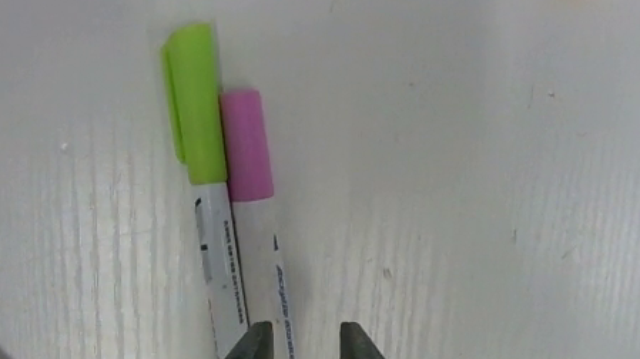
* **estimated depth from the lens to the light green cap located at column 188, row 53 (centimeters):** 14.7
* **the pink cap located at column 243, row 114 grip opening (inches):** 0.4
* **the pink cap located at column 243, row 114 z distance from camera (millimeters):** 154
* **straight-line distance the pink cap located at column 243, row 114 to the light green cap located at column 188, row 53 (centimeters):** 2.1
